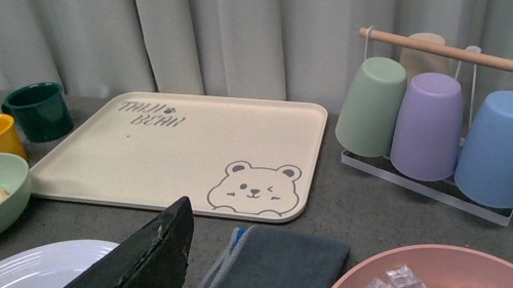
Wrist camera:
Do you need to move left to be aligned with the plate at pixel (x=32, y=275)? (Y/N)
Y

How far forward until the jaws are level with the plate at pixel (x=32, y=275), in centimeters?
18.6 cm

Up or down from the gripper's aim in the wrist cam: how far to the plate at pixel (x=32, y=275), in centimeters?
Down 26.2 cm

